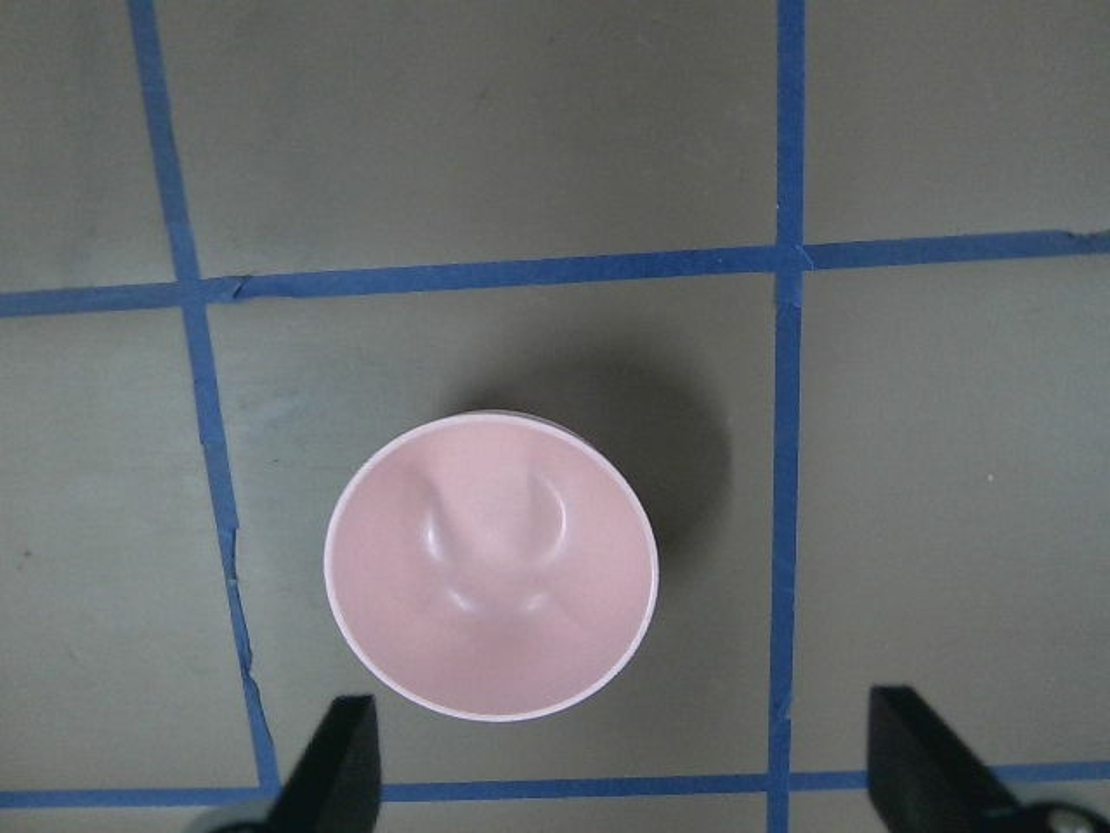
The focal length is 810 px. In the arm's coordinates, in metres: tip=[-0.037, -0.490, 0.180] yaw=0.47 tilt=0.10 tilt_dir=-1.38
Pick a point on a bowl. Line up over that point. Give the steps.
Bowl: at (491, 559)
Going straight down, the gripper lands at: (603, 492)
Gap right in the image ≈ -0.047 m
Gap up in the image ≈ -0.039 m
Image right, in the arm's axes = (cos(yaw), sin(yaw)) = (cos(0.47), sin(0.47)) = (0.892, 0.453)
Image up, in the arm's axes = (-sin(yaw), cos(yaw)) = (-0.453, 0.892)
Move = gap right · image right + gap up · image up = -0.047 · (0.892, 0.453) + (-0.039) · (-0.453, 0.892) = (-0.024, -0.056) m
New position = tip + move = (-0.037, -0.490) + (-0.024, -0.056) = (-0.061, -0.546) m
Length of the move = √((-0.024)² + (-0.056)²) = 0.061 m
Lined up before moving (within 0.02 m)? 0.061 ≥ 0.02, so no
